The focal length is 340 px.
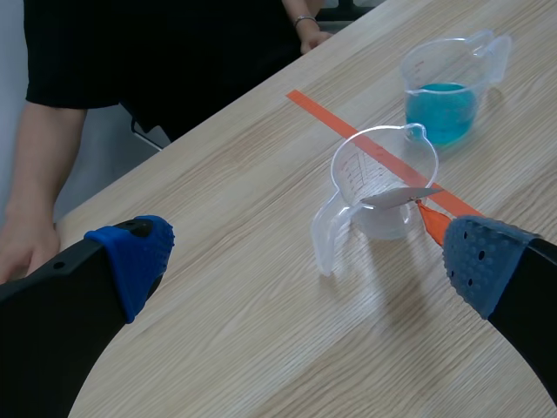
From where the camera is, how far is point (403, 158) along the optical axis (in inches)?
15.86

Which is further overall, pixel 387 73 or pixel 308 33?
pixel 308 33

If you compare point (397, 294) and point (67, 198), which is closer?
point (397, 294)

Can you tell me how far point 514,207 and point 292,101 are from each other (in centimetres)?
33.1

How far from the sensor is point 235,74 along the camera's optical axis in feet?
2.338

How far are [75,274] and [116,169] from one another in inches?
34.26

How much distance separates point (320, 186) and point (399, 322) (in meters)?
0.184

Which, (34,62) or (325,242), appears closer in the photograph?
(325,242)

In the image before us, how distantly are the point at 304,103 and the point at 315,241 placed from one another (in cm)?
25.2

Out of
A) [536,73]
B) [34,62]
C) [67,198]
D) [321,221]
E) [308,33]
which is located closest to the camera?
[321,221]

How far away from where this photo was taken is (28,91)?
58.6 cm

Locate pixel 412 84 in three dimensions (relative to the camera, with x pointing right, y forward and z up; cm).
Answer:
(15.7, 40.9, 15.8)

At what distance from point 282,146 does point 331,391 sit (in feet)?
1.021

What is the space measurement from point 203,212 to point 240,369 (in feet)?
0.669

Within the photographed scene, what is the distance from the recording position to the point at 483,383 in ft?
0.893

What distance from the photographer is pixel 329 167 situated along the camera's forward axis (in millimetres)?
435

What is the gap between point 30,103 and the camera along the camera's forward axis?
23.05 inches

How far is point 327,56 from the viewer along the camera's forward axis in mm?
567

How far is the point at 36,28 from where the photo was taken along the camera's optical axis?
55.6cm

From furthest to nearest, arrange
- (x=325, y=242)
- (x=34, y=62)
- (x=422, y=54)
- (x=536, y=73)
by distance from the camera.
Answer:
1. (x=34, y=62)
2. (x=536, y=73)
3. (x=422, y=54)
4. (x=325, y=242)

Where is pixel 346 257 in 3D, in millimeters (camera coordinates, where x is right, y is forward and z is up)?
(69, 362, -43)

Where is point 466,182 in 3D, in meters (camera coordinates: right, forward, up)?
(0.204, 0.374, 0.037)

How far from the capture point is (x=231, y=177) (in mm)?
471
